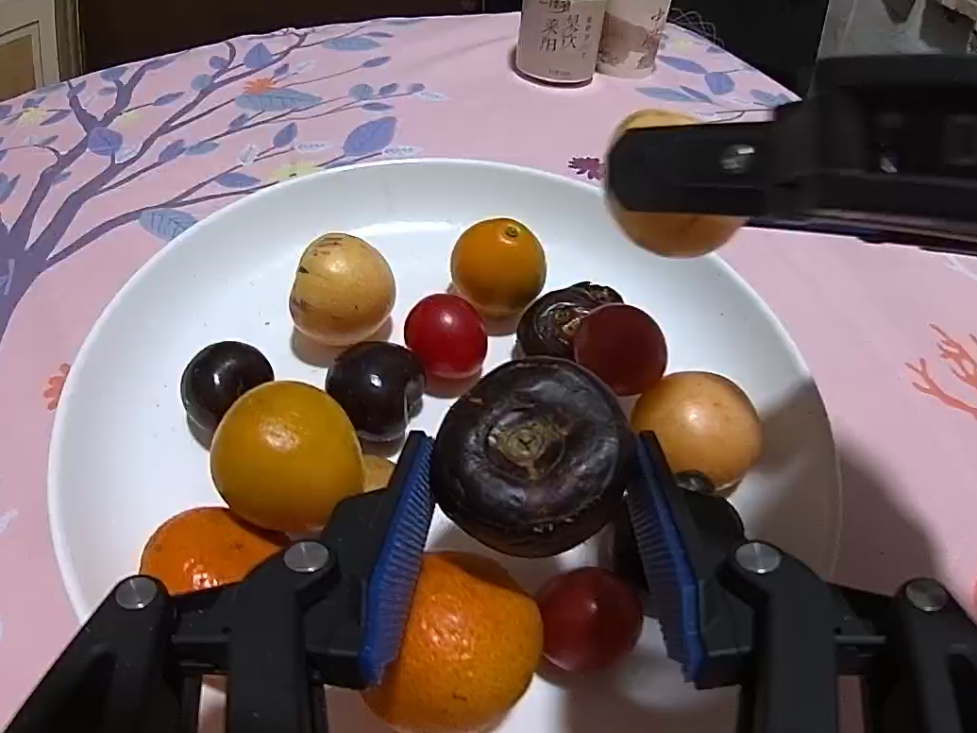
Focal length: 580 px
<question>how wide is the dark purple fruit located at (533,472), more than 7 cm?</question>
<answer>no</answer>
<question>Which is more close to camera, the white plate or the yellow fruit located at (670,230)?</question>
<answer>yellow fruit</answer>
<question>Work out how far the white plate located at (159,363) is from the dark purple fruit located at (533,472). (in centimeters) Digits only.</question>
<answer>15.3</answer>
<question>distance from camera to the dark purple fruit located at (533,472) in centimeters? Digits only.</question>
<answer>10.9</answer>
